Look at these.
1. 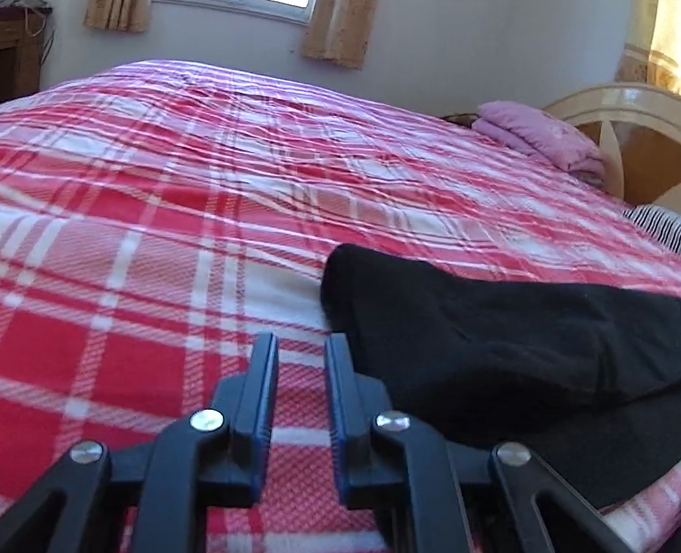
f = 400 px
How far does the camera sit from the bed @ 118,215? 181 mm
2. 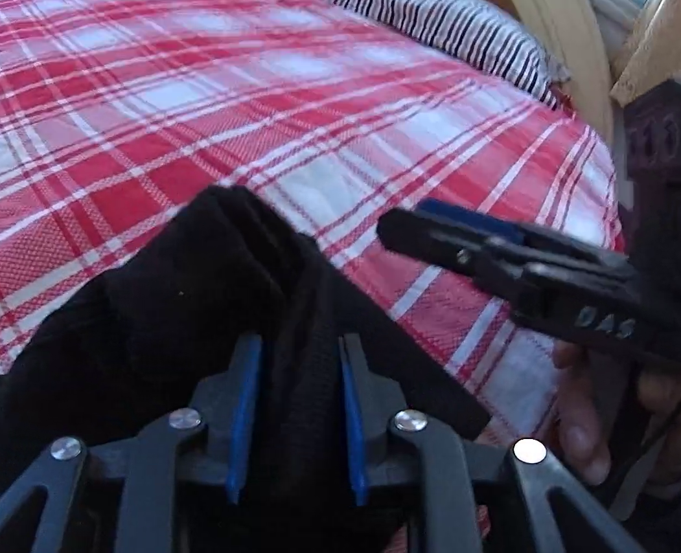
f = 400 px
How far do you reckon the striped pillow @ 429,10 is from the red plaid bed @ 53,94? 649 mm
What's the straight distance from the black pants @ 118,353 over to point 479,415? 128 mm
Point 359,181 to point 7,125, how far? 261 mm
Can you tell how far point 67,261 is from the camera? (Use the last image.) 162 mm
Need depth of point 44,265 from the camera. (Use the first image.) 126 mm
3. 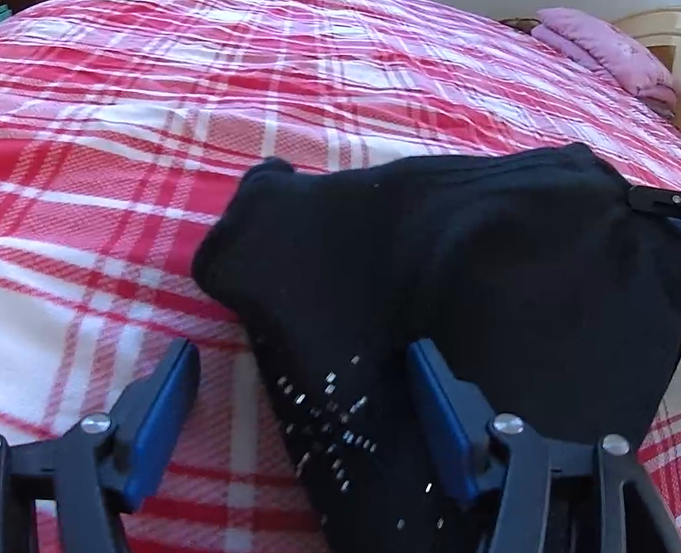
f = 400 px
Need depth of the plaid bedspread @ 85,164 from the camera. 140 mm
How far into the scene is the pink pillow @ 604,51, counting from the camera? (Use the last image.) 918 mm
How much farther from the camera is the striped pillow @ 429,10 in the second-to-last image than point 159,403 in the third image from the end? 493 mm
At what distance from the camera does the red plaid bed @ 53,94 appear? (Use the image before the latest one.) 230 mm
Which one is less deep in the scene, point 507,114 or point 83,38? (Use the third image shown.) Point 83,38
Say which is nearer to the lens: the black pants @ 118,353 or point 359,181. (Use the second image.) The black pants @ 118,353
